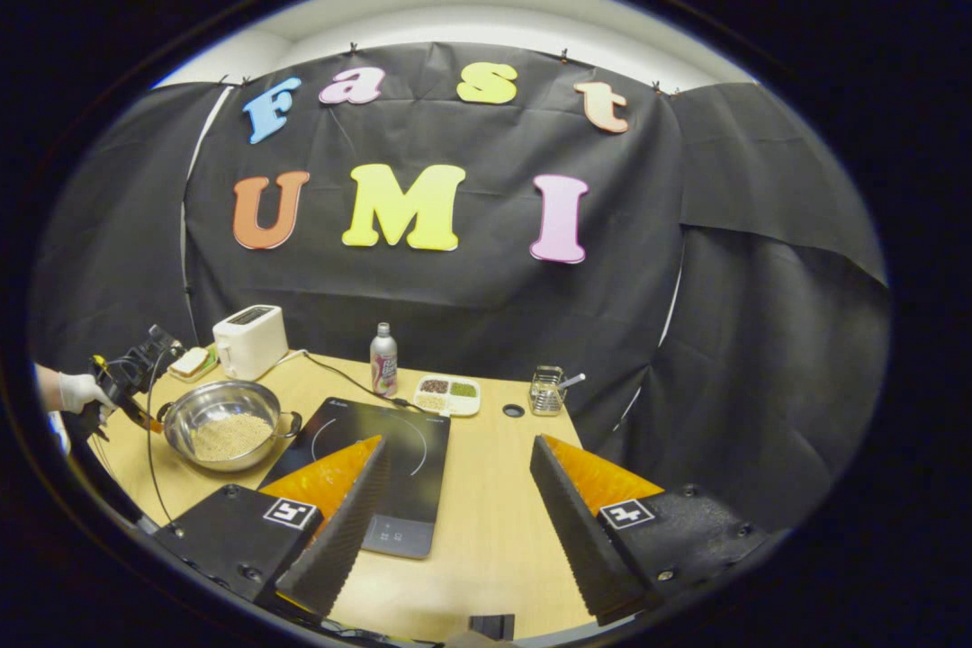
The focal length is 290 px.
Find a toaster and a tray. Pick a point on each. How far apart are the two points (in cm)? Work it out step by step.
Toaster: at (249, 334), depth ≈ 62.3 cm
Tray: at (433, 399), depth ≈ 68.7 cm
Difference in the image plane ≈ 52.2 cm
Depth difference = 68.7 − 62.3 = 6.4 cm
Straight-line distance = √(difference in the image plane² + depth difference²) = √(52.2² + 6.4²) = 52.6 cm
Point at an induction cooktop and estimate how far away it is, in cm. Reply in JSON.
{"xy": [345, 421], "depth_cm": 52.6}
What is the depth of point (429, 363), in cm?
96.0
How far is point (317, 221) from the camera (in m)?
0.789
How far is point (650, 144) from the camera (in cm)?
61.9
